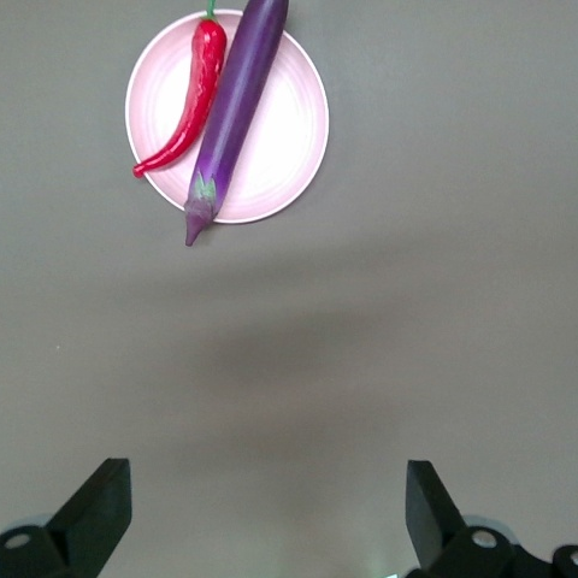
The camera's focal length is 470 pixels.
What is the two-direction offset between the gripper axis and the eggplant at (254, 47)?
Answer:
Left by 1.2 inches / up by 10.3 inches.
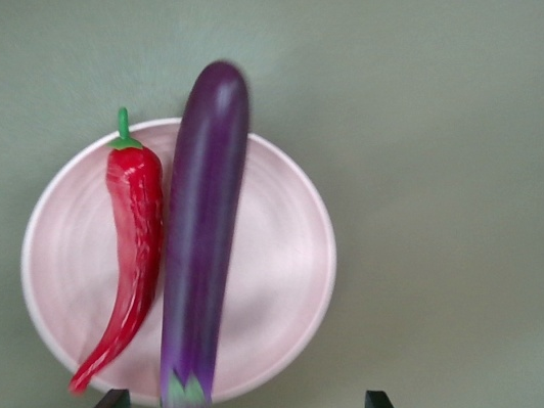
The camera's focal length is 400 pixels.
What is the two-direction offset between the gripper axis and the pink plate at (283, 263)?
Answer:
Right by 0.7 inches / up by 1.6 inches.
